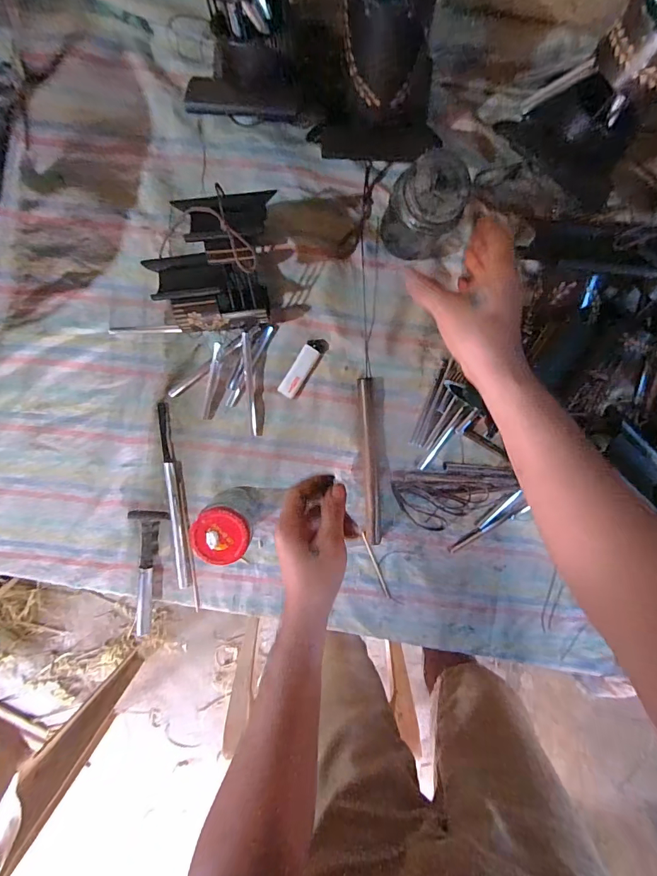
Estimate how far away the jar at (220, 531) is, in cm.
50.1
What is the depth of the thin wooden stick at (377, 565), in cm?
56.1
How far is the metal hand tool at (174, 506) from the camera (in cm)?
54.2
